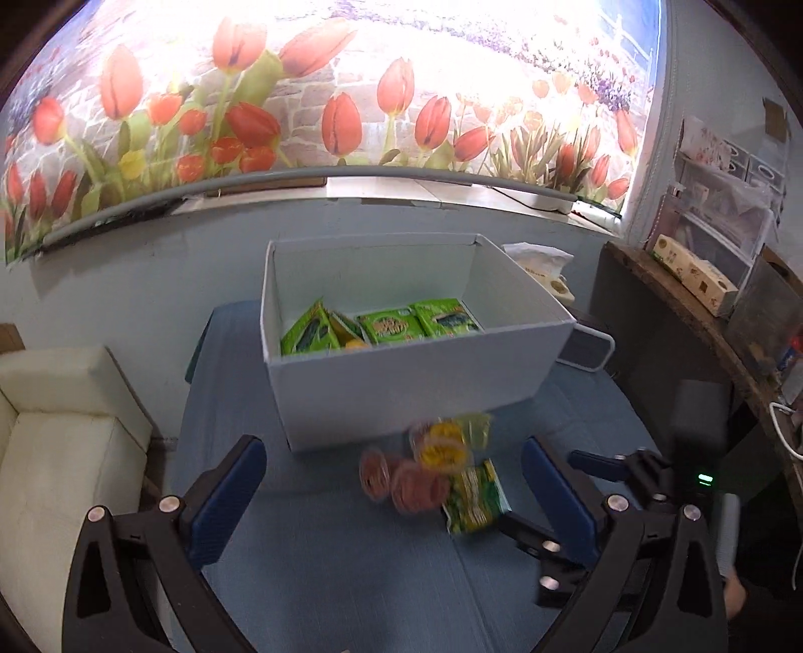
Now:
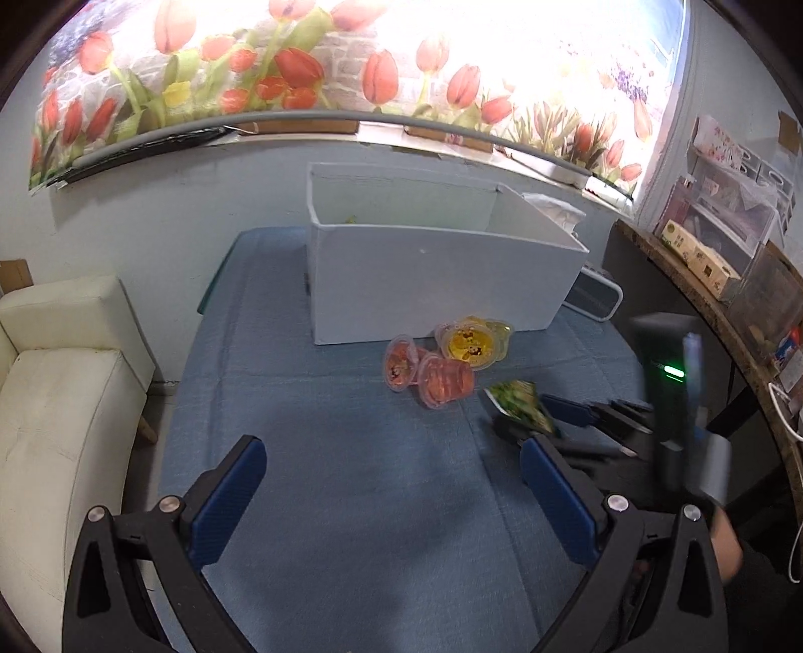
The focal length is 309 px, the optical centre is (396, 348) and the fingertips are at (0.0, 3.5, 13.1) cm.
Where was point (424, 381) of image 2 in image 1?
[399, 492]
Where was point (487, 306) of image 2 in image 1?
[465, 396]
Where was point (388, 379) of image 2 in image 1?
[365, 489]
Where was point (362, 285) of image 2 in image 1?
[327, 404]
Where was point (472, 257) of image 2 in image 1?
[443, 361]
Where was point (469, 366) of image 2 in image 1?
[442, 473]
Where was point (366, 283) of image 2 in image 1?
[331, 402]
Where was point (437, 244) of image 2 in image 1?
[404, 357]
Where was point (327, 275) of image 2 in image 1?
[289, 400]
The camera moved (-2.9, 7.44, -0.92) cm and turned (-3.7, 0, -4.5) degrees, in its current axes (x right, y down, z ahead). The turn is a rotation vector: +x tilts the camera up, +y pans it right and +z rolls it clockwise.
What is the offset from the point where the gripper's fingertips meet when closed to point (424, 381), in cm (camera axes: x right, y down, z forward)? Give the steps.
Same point in image 1: (399, 492)
Lens distortion: too large to triangulate
Depth: about 24.1 cm
Right of the camera = (x - centre x) * depth / focal length = (424 - 396) * 24.1 / 309 = 2.2 cm
Down from the camera = (y - centre y) * depth / focal length = (381 - 348) * 24.1 / 309 = 2.6 cm
Offset = (right, down, depth) - fingertips = (2.2, 2.6, 24.1) - (0.0, 3.5, 13.1) = (2.2, -0.9, 11.0) cm
Between the fingers? no
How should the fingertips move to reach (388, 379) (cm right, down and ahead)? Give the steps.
Same point in image 1: (365, 489)
Lens distortion: too large to triangulate
Depth: about 26.1 cm
Right of the camera = (x - centre x) * depth / focal length = (388 - 396) * 26.1 / 309 = -0.7 cm
Down from the camera = (y - centre y) * depth / focal length = (379 - 348) * 26.1 / 309 = 2.6 cm
Offset = (right, down, depth) - fingertips = (-0.7, 2.6, 26.1) - (0.0, 3.5, 13.1) = (-0.7, -0.9, 13.0) cm
Between the fingers? no
